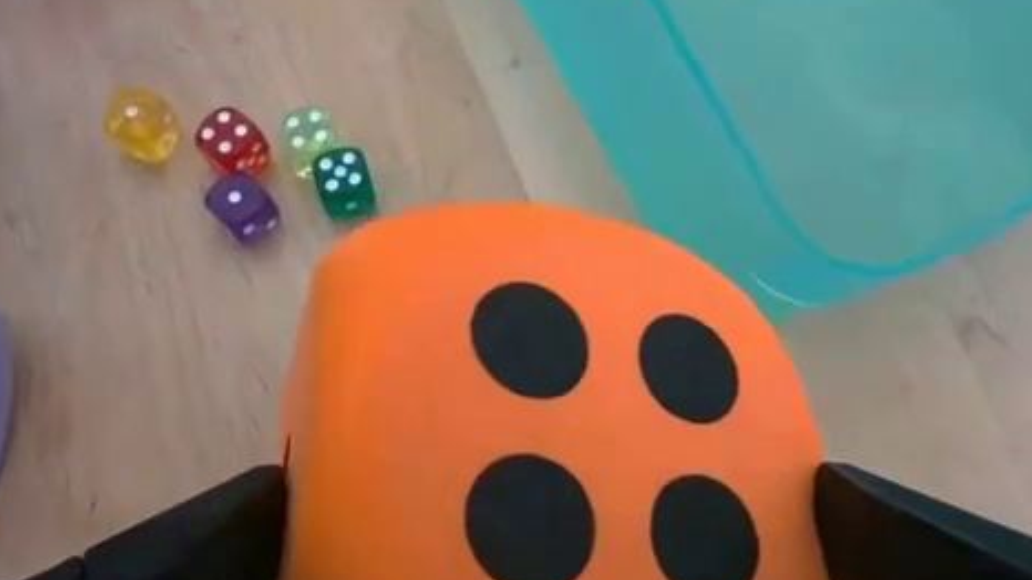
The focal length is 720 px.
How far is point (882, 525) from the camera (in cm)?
8.9
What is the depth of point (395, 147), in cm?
15.6
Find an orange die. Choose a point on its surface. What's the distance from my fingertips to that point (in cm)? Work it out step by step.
Where the fingertips would meet: pixel (547, 497), depth: about 10.9 cm
Orange die: pixel (539, 481), depth: about 8.8 cm
Ahead = object depth - fingertip depth = 8.8 - 10.9 = -2.1 cm
Right of the fingertips: about -0.3 cm
Down from the fingertips: about -0.6 cm
Straight-line distance = sqrt(ahead^2 + right^2 + down^2) = sqrt((-2.1)^2 + (-0.3)^2 + (-0.6)^2) = 2.2 cm
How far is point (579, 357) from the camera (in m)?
0.095
